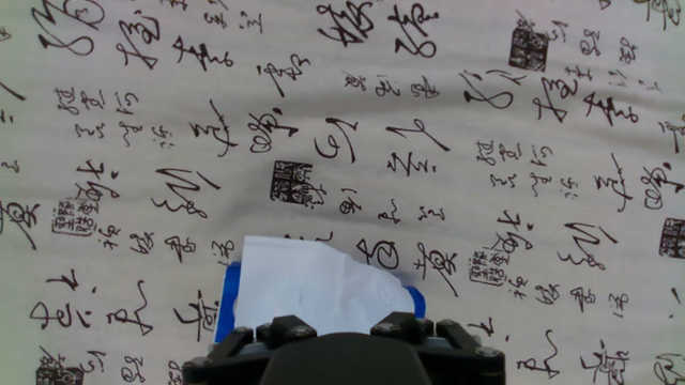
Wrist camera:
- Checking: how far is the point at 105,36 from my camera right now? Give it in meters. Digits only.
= 0.349
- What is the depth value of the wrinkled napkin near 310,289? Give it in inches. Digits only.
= 12.3
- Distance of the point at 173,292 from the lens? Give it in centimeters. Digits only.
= 35.7
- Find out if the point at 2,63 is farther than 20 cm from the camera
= yes
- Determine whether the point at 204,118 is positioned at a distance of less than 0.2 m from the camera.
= no
